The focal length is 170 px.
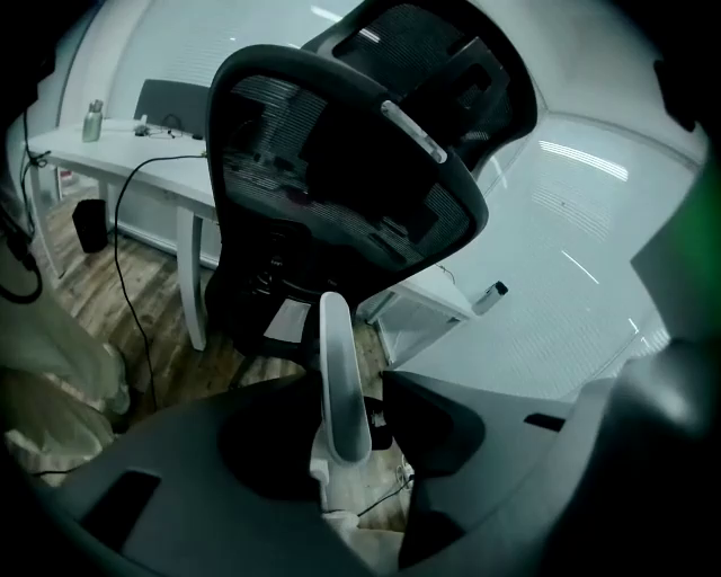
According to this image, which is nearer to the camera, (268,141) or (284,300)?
(268,141)

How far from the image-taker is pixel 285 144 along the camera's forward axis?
173 mm

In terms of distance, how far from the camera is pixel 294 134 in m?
0.162

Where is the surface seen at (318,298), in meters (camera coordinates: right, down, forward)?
(-0.084, 0.021, 0.349)

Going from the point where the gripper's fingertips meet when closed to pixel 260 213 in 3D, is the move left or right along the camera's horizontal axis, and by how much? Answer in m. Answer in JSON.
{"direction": "left", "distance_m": 0.186}

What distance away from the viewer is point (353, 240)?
0.336 meters

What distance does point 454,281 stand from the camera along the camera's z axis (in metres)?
1.026

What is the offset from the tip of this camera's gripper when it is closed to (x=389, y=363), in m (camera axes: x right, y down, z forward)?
(0.228, 0.532, 1.138)

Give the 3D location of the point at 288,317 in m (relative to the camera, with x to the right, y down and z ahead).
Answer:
(-0.168, 0.070, 0.391)

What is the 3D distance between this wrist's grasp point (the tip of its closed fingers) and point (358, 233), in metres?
0.261

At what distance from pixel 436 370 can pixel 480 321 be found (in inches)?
15.63

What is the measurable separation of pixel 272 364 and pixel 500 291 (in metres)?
1.229

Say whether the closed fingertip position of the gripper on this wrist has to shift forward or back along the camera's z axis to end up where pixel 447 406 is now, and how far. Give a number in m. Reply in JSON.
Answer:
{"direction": "back", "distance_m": 0.056}

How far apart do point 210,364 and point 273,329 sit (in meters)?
0.578

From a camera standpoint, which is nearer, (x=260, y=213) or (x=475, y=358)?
(x=260, y=213)

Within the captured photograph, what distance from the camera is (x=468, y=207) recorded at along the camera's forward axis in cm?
23.4

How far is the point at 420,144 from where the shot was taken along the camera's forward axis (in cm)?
14.5

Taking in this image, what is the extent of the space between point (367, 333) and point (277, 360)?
770 mm

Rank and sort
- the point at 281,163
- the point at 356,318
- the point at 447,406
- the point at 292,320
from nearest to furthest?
the point at 447,406, the point at 281,163, the point at 292,320, the point at 356,318

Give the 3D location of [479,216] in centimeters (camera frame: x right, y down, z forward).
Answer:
(21.4, -12.7, 25.3)

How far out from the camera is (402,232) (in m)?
0.305

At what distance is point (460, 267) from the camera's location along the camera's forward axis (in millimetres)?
1018

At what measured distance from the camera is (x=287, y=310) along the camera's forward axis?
37.6 centimetres

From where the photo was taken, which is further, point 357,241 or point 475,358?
point 475,358

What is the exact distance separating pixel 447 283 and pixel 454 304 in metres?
0.267

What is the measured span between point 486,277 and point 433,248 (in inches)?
30.53

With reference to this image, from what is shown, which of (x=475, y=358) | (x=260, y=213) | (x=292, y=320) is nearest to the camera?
(x=260, y=213)
